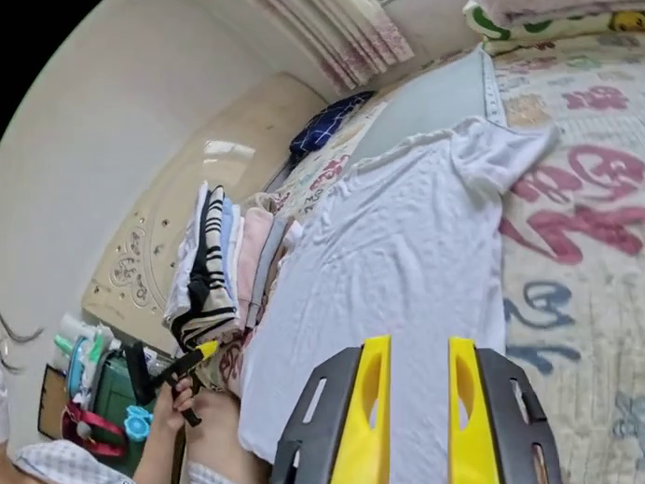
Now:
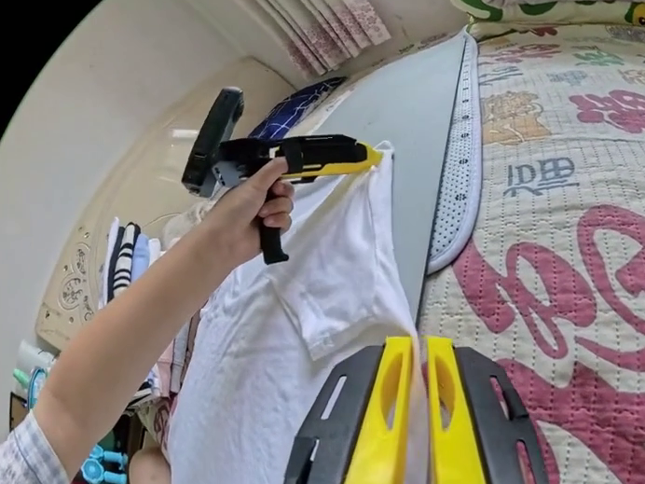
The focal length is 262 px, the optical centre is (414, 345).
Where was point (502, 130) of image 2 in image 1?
[520, 118]
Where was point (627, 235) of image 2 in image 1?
[593, 153]
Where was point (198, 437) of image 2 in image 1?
[291, 332]
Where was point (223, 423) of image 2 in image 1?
[327, 303]
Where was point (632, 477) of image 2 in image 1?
[622, 243]
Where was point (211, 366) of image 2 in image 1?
[307, 279]
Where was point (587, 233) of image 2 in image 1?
[572, 156]
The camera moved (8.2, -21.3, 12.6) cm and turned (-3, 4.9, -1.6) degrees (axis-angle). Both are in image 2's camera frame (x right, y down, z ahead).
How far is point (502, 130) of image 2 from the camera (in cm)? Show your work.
Same point in image 1: (520, 118)
Lens distortion: too large to triangulate
Depth by eye ≈ 28.0 cm
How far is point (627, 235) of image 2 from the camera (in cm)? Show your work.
Same point in image 1: (593, 153)
Lens distortion: too large to triangulate
Depth by eye ≈ 16.8 cm
